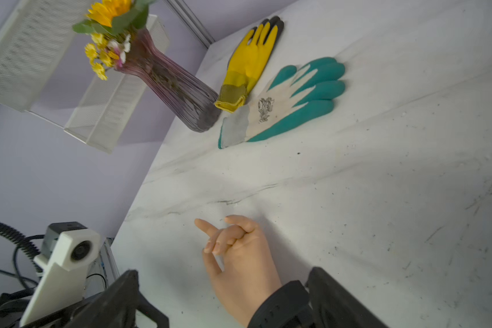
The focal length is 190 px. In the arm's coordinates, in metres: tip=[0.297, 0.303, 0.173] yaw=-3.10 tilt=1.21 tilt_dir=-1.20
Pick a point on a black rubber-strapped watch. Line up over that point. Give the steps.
Black rubber-strapped watch: at (285, 312)
Where the gripper would land: (326, 300)
Error right in the picture ≈ -0.014 m
Error up in the picture ≈ -0.010 m
Picture right, in the arm's axes = (cos(yaw), sin(yaw)) = (cos(-3.10), sin(-3.10)) = (-0.999, -0.042)
Picture up, in the arm's axes = (-sin(yaw), cos(yaw)) = (0.042, -0.999)
Move = error right × picture right + error up × picture up = -0.014 × (-0.999, -0.042) + (-0.010) × (0.042, -0.999) = (0.014, 0.011) m
Target = tip + move = (0.297, 0.303) + (0.014, 0.011) = (0.311, 0.314) m
Distance to move = √(0.014² + 0.011²) = 0.018 m
Lined up already (within 0.02 m)? 0.018 < 0.02, so yes
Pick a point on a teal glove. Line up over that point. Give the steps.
Teal glove: at (294, 98)
Where the gripper would land: (326, 300)
Error right in the picture ≈ 0.036 m (measured in the arm's xy plane; from this camera angle, the point appears left of the landing spot)
Error up in the picture ≈ 0.235 m
Picture right, in the arm's axes = (cos(yaw), sin(yaw)) = (cos(-3.10), sin(-3.10)) = (-0.999, -0.042)
Picture up, in the arm's axes = (-sin(yaw), cos(yaw)) = (0.042, -0.999)
Move = error right × picture right + error up × picture up = 0.036 × (-0.999, -0.042) + 0.235 × (0.042, -0.999) = (-0.026, -0.236) m
Target = tip + move = (0.297, 0.303) + (-0.026, -0.236) = (0.271, 0.067) m
Distance to move = √((-0.026)² + (-0.236)²) = 0.237 m
Lined up already (within 0.02 m)? 0.237 ≥ 0.02, so no
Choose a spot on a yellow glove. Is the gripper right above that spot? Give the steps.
Yellow glove: at (250, 56)
Where the gripper would land: (326, 300)
Error right in the picture ≈ -0.021 m
Error up in the picture ≈ 0.422 m
Picture right, in the arm's axes = (cos(yaw), sin(yaw)) = (cos(-3.10), sin(-3.10)) = (-0.999, -0.042)
Picture up, in the arm's axes = (-sin(yaw), cos(yaw)) = (0.042, -0.999)
Move = error right × picture right + error up × picture up = -0.021 × (-0.999, -0.042) + 0.422 × (0.042, -0.999) = (0.039, -0.421) m
Target = tip + move = (0.297, 0.303) + (0.039, -0.421) = (0.336, -0.118) m
Distance to move = √(0.039² + (-0.421)²) = 0.423 m
Lined up (within 0.02 m)? 0.423 ≥ 0.02, so no
